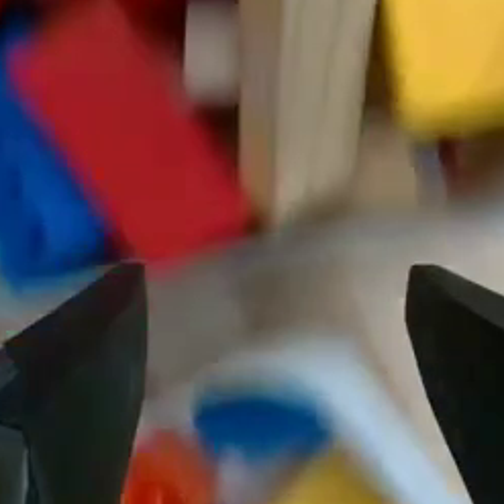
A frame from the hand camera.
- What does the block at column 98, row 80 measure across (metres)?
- 0.029 m.
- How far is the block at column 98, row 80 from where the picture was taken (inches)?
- 5.6 in.
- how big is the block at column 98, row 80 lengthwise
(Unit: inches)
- 2.4 in.
